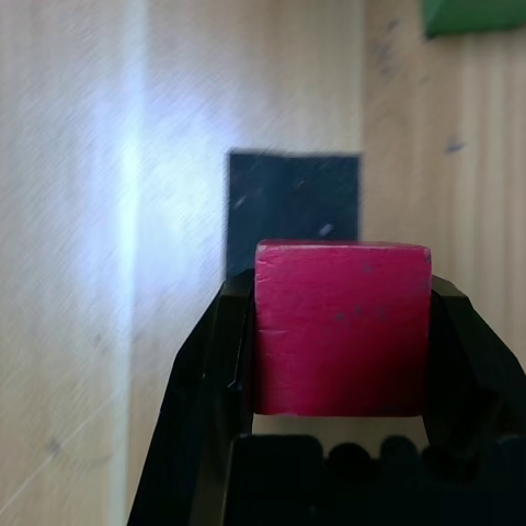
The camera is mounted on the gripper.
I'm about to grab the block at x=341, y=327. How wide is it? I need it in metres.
About 0.039 metres across.
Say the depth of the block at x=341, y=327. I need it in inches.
Estimated at 3.9 inches.
